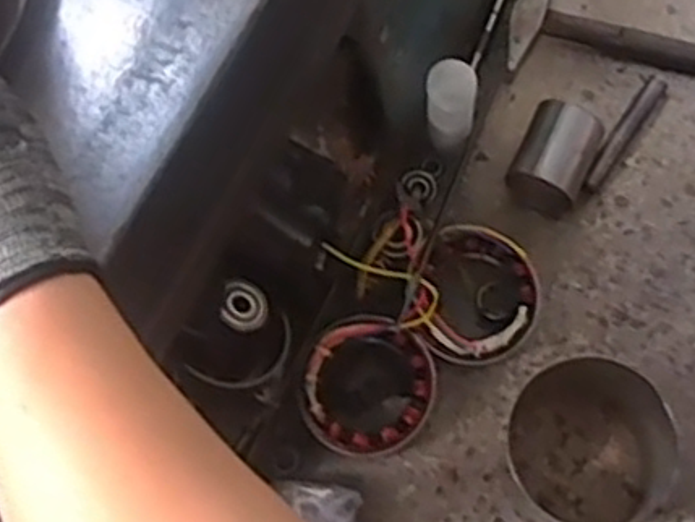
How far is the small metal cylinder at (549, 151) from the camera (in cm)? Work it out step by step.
Opposite edges: (580, 105), (532, 209)
Real span ≈ 11.0 cm
Span in pixels = √((580 − 532)² + (209 − 105)²) = 115 px
Focal length ≈ 960 px
Depth = focal length × real span / span in pixels = 960 × 11.0 / 115 = 91.8 cm
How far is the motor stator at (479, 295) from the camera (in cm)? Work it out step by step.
Opposite edges: (479, 225), (479, 366)
Real span ≈ 12.7 cm
Span in pixels = 366 − 225 = 141 px
Depth = focal length × real span / span in pixels = 960 × 12.7 / 141 = 86.5 cm
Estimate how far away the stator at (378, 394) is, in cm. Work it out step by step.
Opposite edges: (370, 315), (370, 457)
Real span ≈ 12.3 cm
Span in pixels = 457 − 315 = 142 px
Depth = focal length × real span / span in pixels = 960 × 12.3 / 142 = 83.2 cm
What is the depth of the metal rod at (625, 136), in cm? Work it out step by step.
Opposite edges: (664, 78), (585, 192)
Real span ≈ 13.7 cm
Span in pixels = √((664 − 585)² + (192 − 78)²) = 139 px
Depth = focal length × real span / span in pixels = 960 × 13.7 / 139 = 94.6 cm
